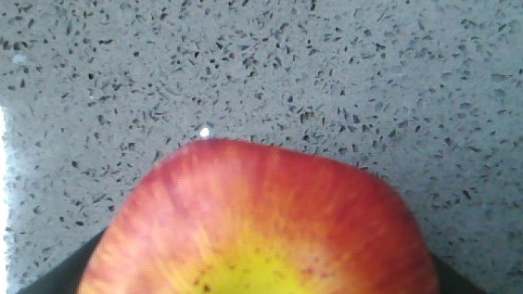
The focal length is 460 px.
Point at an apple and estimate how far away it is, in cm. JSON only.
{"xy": [254, 262], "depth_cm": 7.3}
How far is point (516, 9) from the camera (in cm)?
16.2
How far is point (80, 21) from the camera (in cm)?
15.5
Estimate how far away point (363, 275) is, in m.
0.072
